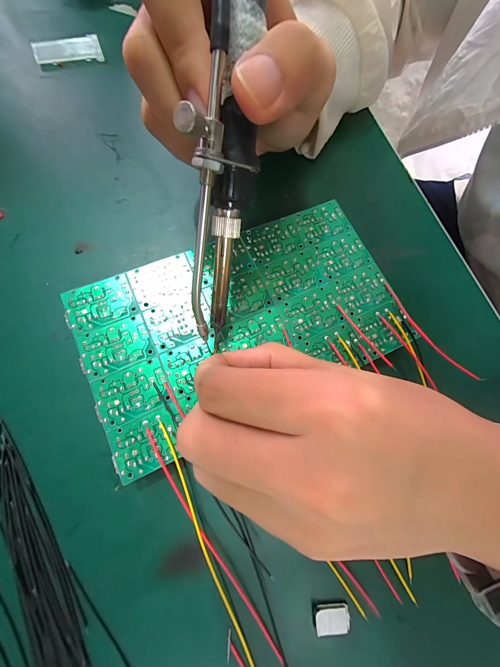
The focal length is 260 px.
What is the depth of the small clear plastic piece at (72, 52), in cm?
19.4
